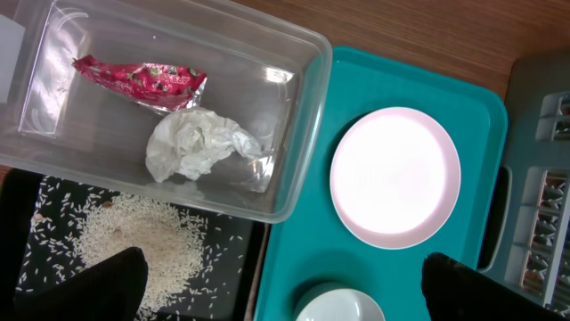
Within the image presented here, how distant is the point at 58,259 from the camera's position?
0.332 m

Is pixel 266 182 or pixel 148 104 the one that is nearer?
pixel 148 104

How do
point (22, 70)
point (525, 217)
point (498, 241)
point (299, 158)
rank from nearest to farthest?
point (299, 158) < point (22, 70) < point (525, 217) < point (498, 241)

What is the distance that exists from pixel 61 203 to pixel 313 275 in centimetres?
31.9

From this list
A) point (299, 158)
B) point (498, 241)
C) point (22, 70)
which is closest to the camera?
point (299, 158)

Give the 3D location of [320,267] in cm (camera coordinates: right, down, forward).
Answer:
(4.5, 14.2, 38.6)

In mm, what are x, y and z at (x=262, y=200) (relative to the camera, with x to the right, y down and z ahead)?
(-30, 48, 361)

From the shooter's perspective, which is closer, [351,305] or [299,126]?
[299,126]

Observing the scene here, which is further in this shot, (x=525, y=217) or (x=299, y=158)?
(x=525, y=217)

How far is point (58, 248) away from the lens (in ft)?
1.087

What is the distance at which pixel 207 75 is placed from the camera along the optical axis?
33.3cm

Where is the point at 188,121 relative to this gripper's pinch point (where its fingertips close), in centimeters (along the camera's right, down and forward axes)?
(-10.3, -7.5, 21.0)

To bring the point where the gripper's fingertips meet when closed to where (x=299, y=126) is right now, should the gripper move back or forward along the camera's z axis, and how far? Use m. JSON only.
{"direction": "forward", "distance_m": 0.233}

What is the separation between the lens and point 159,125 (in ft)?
0.984

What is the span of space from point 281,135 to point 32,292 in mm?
342

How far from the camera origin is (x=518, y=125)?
15.81 inches

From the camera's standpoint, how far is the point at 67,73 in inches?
12.92

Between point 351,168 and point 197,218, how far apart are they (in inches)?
8.17

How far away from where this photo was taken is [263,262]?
370 millimetres

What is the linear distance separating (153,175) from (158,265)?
12.8 cm

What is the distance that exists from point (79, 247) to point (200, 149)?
18.4cm

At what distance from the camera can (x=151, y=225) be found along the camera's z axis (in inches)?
13.72

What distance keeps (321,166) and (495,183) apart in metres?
0.259

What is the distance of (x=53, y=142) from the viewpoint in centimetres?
32.9

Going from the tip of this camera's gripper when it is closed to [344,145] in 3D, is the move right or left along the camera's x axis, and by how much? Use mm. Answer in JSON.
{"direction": "right", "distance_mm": 76}

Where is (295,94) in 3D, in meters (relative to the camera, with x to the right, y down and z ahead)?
(0.011, -0.085, 0.370)

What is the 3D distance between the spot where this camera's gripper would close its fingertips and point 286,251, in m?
0.295
